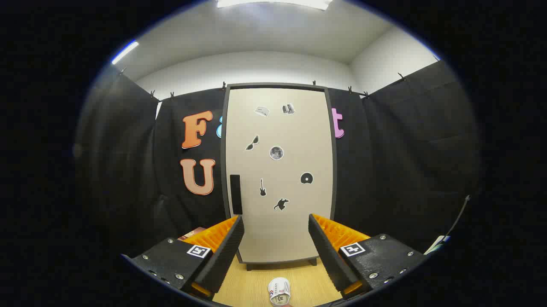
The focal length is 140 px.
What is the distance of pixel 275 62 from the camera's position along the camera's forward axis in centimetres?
111.5

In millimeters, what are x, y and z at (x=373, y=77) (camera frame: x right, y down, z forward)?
(1066, -1043, 1013)

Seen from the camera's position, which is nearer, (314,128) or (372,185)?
(314,128)

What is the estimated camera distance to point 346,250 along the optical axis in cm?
6.4

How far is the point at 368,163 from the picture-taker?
1060mm

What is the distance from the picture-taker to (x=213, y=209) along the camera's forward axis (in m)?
0.89

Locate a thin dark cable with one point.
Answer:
(457, 217)

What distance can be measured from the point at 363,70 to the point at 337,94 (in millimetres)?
742

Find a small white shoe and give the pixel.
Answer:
(279, 291)

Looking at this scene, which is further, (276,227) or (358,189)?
(358,189)

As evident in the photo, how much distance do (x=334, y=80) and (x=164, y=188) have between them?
78.51 inches

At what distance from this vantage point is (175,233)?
759mm

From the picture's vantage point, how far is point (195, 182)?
2.906ft

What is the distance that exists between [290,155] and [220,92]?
0.93 m

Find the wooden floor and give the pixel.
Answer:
(252,286)

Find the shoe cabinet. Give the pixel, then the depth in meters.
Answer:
(280,140), 0.435 meters

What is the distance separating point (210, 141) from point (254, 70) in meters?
0.88

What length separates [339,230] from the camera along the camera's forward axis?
100mm

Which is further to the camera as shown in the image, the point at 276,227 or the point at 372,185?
the point at 372,185

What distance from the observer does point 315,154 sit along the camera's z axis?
17.29 inches

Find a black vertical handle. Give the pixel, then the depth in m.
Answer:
[235,194], 0.411 m

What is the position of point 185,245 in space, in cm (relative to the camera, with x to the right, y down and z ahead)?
(-6.6, 7.1, 6.3)
